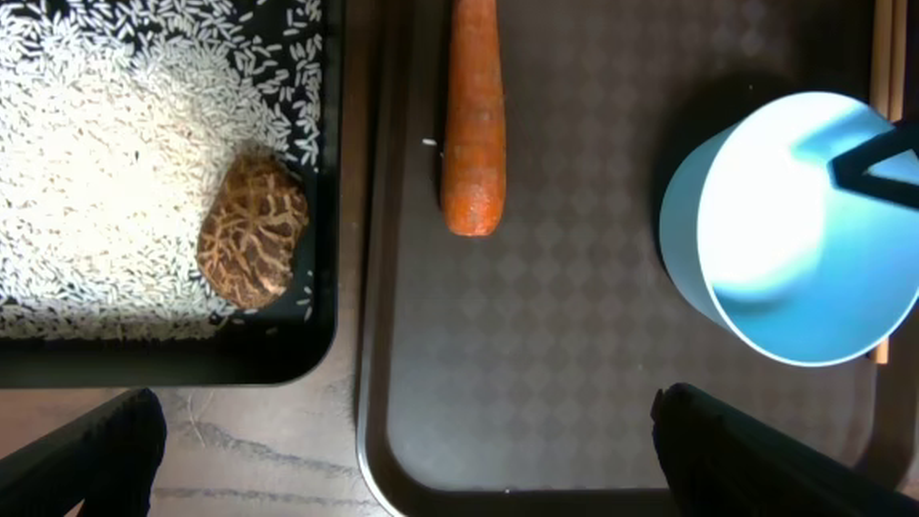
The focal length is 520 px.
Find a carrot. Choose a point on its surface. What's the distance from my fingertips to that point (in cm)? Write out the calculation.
Where the fingertips would meet: at (405, 413), depth ≈ 9.5 cm
Carrot: at (476, 119), depth ≈ 22.4 cm
Ahead = object depth − fingertip depth = 22.4 − 9.5 = 12.9 cm
Right of the fingertips ≈ 2.9 cm
Down from the fingertips ≈ -8.1 cm
Total distance = √(ahead² + right² + down²) = √(12.9² + 2.9² + (-8.1)²) = 15.5 cm
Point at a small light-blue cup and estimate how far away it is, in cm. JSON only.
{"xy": [793, 252], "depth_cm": 27.7}
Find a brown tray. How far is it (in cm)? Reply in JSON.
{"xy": [532, 325], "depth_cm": 25.6}
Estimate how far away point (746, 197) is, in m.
0.27
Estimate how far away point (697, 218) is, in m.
0.23
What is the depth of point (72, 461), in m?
0.07
